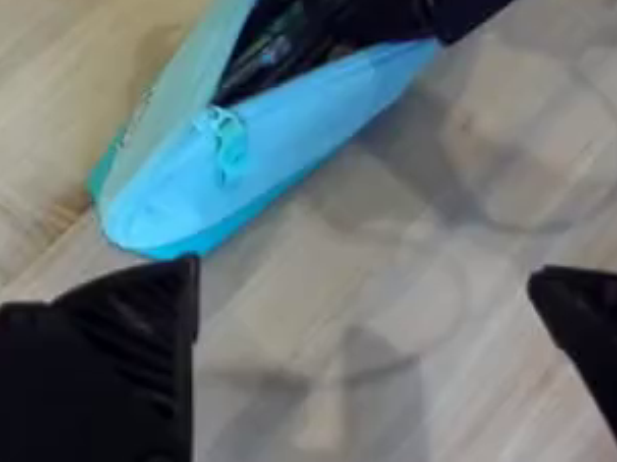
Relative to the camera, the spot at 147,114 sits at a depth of 37 centimeters.
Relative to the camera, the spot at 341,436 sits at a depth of 41 centimeters.
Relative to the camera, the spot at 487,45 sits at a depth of 50 centimeters.
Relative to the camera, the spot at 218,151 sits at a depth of 35 centimeters.
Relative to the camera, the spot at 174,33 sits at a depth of 45 centimeters.
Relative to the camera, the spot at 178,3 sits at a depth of 45 centimeters.
